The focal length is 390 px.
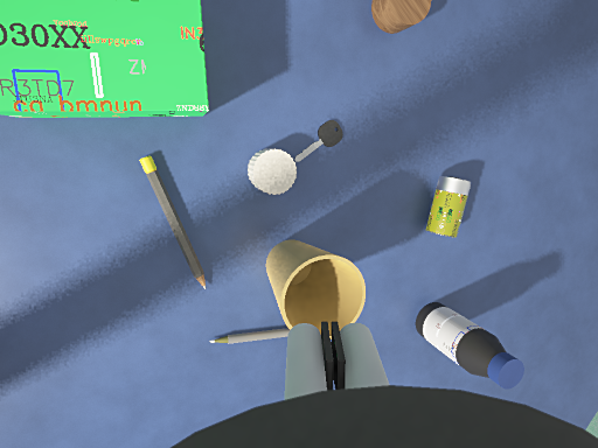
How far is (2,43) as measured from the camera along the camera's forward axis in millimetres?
239

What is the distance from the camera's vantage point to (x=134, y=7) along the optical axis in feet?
0.84

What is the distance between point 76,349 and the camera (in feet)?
1.15

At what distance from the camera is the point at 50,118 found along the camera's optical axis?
31.0 cm

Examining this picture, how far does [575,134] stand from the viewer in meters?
0.48

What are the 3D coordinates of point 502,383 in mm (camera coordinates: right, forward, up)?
(187, 357, -146)

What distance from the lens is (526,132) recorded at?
1.496 feet

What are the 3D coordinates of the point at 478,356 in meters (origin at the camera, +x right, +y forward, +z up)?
(0.172, 0.374, -0.127)

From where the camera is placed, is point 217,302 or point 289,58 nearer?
point 289,58

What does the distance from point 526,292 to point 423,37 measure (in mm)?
344

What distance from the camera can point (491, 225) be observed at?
1.533 ft

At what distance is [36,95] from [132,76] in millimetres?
59

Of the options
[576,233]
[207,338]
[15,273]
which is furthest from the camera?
[576,233]

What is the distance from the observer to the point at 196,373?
39.0cm

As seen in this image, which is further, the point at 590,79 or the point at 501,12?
the point at 590,79

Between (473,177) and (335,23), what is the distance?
228mm

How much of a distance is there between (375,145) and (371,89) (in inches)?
2.17
